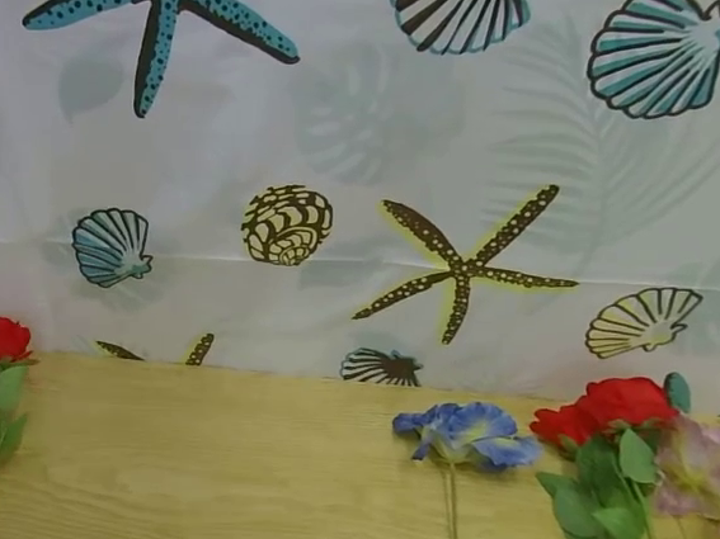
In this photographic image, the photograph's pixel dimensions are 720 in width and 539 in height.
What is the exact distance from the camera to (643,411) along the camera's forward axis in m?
0.670

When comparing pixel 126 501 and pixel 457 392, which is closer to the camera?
pixel 126 501

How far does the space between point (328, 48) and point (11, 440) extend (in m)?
0.478

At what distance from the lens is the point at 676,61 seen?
532mm

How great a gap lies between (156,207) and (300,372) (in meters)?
0.293

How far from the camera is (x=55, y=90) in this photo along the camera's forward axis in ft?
1.601

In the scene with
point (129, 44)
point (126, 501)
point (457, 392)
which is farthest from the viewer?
point (457, 392)

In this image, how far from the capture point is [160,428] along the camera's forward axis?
64.5 centimetres

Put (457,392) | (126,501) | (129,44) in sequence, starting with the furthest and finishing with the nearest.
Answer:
1. (457,392)
2. (126,501)
3. (129,44)

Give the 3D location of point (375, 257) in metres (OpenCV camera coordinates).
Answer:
(0.013, -0.012, 0.637)

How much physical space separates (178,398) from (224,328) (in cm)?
10.4

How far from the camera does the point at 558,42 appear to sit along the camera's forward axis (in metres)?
0.513

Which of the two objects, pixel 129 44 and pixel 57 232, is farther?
pixel 57 232

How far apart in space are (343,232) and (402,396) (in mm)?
255

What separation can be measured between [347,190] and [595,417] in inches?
13.69

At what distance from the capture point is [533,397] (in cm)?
77.1

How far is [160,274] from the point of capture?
62.7cm

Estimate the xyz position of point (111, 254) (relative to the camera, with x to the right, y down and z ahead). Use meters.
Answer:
(-0.241, -0.020, 0.599)

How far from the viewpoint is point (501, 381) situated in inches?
29.93

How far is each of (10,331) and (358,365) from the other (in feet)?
1.261

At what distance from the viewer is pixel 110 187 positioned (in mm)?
552

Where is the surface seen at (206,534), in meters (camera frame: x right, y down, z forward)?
(-0.134, 0.268, 0.548)
